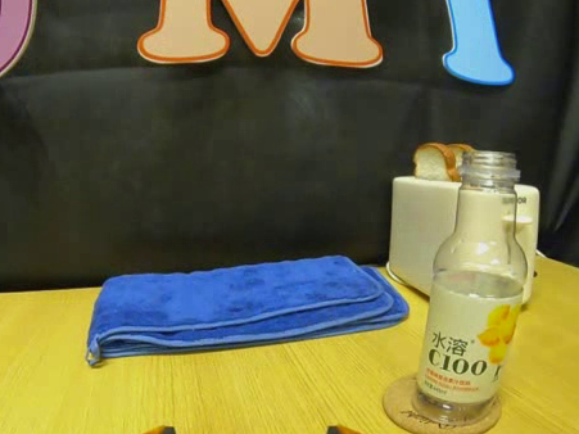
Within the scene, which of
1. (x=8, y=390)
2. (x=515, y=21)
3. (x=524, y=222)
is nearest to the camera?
(x=8, y=390)

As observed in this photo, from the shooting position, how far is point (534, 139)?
0.648 metres

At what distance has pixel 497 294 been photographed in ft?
0.669

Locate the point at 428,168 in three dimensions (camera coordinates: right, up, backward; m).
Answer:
(0.182, 0.075, -0.518)

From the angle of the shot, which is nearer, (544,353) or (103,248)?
(544,353)

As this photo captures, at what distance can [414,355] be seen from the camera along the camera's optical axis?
1.131ft

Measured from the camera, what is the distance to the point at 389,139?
1.939ft

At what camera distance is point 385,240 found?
627 millimetres

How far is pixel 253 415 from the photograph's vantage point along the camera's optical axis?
254 mm

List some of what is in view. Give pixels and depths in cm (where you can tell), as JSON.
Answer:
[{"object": "folded blue towel", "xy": [244, 304], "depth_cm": 41.8}, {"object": "white toaster", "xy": [426, 229], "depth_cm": 49.7}, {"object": "round coaster", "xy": [440, 420], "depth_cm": 22.6}, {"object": "water bottle", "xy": [471, 304]}]

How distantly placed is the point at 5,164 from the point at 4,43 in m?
0.193

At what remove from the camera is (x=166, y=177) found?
516mm

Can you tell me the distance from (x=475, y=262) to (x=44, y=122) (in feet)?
1.689

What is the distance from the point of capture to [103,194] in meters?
0.498

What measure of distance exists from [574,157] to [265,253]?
0.631m

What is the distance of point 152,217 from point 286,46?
1.052 ft

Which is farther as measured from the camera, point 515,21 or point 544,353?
point 515,21

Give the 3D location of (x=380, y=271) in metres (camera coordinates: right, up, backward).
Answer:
(0.139, -0.091, -0.607)
